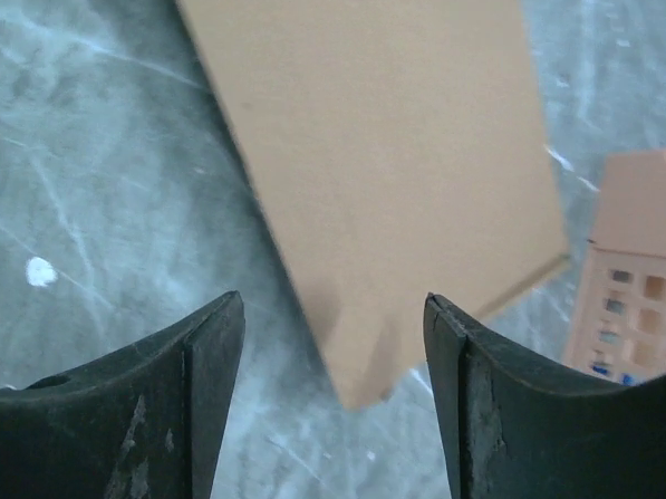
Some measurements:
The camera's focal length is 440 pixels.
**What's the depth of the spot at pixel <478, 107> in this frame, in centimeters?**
21.1 cm

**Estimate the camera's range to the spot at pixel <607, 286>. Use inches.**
11.1 in

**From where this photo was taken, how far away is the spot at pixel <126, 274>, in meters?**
0.176 m

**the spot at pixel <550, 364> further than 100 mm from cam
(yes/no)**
no

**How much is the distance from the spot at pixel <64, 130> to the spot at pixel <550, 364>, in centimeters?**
17.4 cm

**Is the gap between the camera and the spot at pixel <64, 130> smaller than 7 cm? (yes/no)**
no

